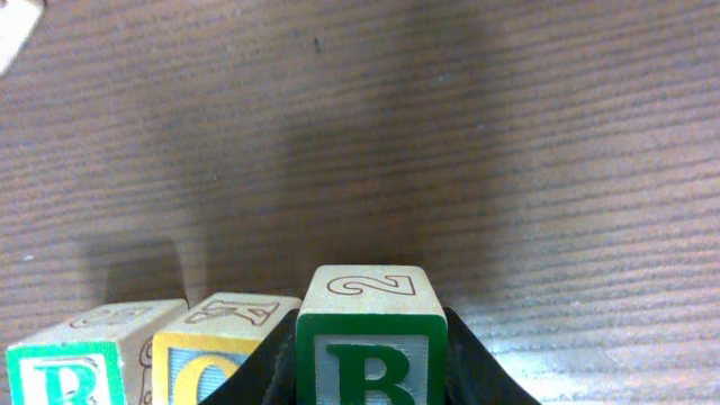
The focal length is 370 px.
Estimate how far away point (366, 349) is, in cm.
7.1
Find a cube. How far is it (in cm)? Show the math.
Pixel: (371, 343)
Opposite edges: (297, 335), (447, 335)
Size in pixels = 447 - 297 = 150 px
Real size: about 2.9 cm
Distance from the camera = focal length * real size / size in pixels = 370 * 2.9 / 150 = 7.2 cm
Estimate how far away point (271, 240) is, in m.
0.112
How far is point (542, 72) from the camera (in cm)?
10.2
